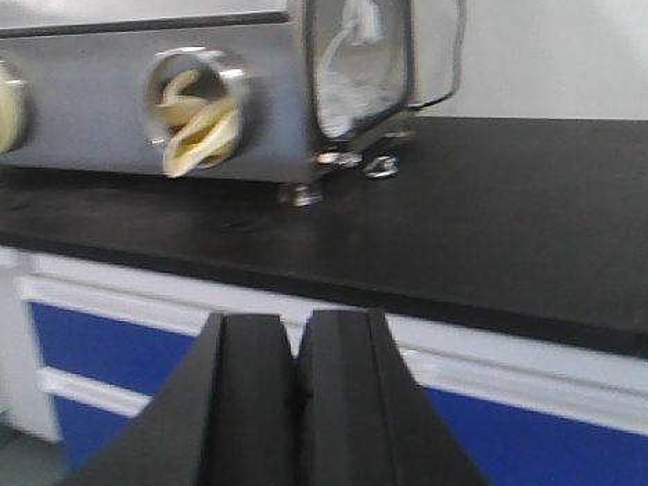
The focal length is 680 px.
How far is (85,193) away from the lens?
971 mm

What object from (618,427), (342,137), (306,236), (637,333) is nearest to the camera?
(637,333)

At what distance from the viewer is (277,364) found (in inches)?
4.21

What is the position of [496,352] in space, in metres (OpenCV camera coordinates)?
(0.143, 0.090, 0.586)

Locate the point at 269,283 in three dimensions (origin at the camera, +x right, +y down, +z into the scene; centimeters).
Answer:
(-5.3, 3.9, 67.1)

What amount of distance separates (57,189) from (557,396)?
0.746 metres

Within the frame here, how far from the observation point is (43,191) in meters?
0.996

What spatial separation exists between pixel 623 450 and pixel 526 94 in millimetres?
759

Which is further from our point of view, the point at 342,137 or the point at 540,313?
the point at 342,137

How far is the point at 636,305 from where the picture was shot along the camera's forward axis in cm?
55.0

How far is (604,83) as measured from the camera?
3.725ft

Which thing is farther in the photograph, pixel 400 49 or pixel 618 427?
pixel 400 49

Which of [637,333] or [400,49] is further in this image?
[400,49]

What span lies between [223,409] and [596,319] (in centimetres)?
49.2

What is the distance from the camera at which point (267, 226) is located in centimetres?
78.0

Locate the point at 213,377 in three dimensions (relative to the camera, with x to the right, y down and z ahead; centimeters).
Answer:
(-1.6, 2.0, 10.2)

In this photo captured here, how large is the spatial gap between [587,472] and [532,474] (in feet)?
0.158

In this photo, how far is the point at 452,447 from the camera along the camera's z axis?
87mm

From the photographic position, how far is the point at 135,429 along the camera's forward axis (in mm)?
88

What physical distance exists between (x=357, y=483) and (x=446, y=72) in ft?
4.029

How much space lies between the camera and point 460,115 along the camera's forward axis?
126.0 centimetres

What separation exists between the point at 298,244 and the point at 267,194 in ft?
0.616

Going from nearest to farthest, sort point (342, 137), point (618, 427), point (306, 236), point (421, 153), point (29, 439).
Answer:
1. point (618, 427)
2. point (306, 236)
3. point (342, 137)
4. point (421, 153)
5. point (29, 439)
